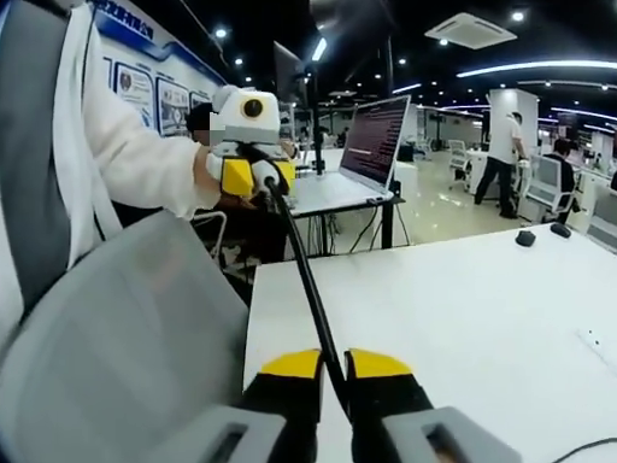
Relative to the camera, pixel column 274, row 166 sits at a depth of 8.6 in.
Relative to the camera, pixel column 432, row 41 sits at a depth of 114.2 in.
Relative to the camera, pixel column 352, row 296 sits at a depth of 18.8 in.
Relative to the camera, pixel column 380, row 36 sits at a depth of 15.0 in.
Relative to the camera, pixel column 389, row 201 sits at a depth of 23.0 in.
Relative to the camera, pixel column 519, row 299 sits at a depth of 14.6 in.
